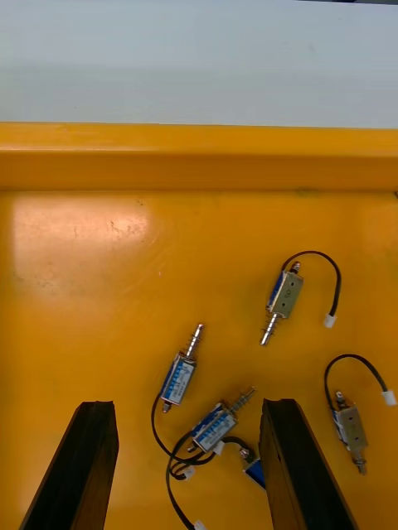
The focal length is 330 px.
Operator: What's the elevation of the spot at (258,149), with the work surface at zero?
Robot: 2.7in.
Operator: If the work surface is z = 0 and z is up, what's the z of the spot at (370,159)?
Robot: 2.5in.
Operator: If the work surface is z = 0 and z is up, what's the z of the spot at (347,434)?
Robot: 0.6in.
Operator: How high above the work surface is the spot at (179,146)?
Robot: 2.7in.
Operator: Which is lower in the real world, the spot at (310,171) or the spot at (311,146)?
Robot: The spot at (310,171).
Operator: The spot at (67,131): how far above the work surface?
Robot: 2.7in.
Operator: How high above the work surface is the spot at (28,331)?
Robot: 0.0in.
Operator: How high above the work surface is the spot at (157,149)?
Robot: 2.7in.
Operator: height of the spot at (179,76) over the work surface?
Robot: 0.0in.
